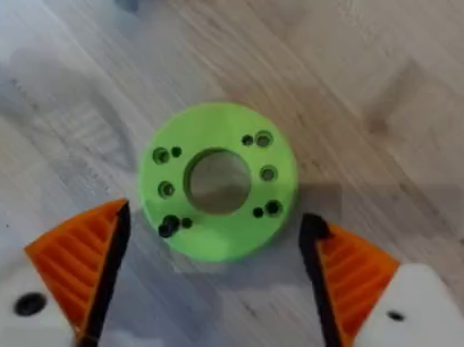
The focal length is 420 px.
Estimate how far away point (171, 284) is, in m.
0.25
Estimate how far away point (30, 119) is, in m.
0.26
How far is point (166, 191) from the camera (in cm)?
23.3
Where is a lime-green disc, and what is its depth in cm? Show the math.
Location: (211, 128)
Edges: (164, 235), (274, 125)
Size in pixels = sqrt((274 - 164)**2 + (235 - 125)**2) = 156 px
Physical size ~ 8.3 cm
Distance = focal length * physical size / size in pixels = 420 * 8.3 / 156 = 22.3 cm
